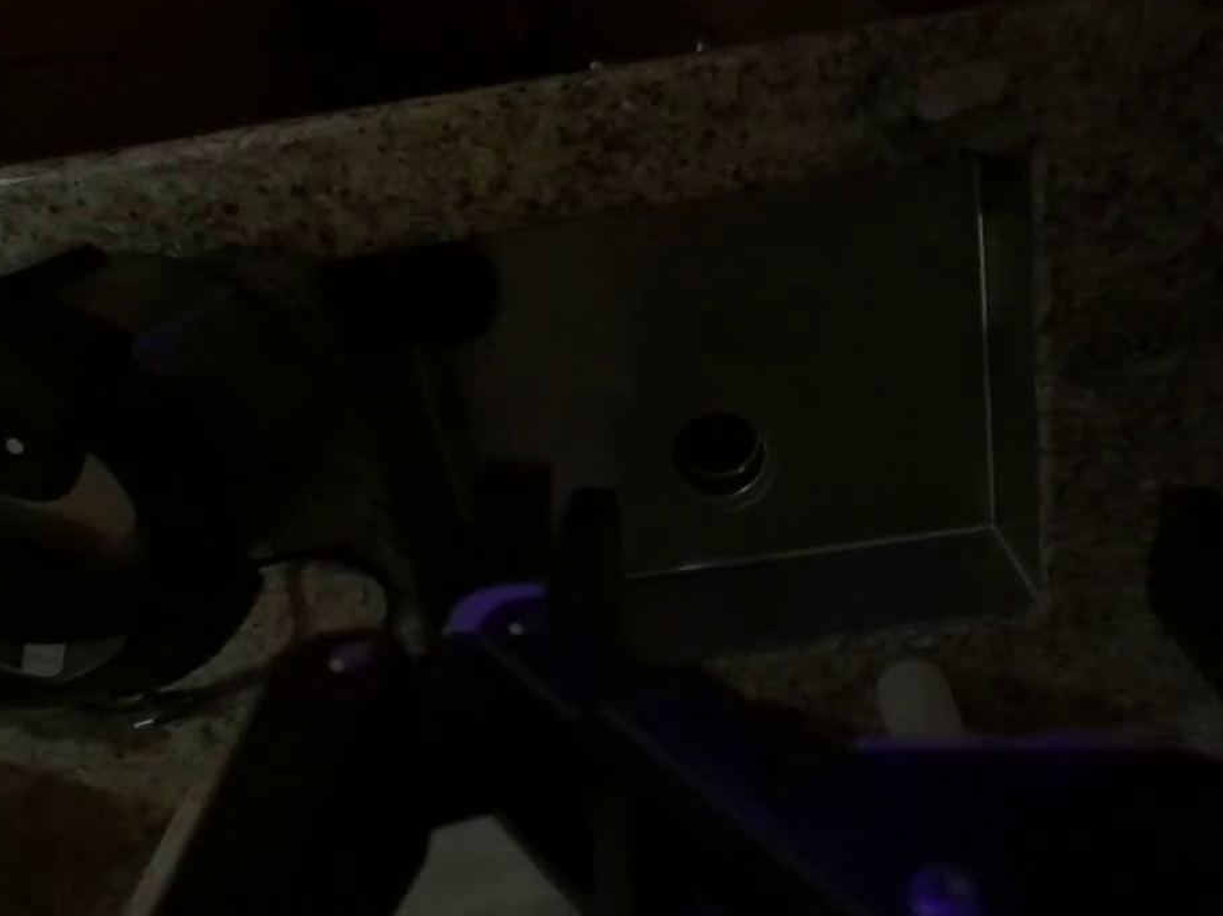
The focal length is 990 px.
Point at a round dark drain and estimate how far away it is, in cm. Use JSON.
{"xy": [723, 453], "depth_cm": 95.4}
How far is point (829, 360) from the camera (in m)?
0.90
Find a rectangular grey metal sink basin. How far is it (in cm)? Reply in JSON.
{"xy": [864, 308], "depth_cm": 87.3}
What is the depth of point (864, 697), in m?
0.88
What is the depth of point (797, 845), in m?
0.07
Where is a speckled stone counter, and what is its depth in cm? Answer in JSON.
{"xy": [484, 161], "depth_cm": 67.9}
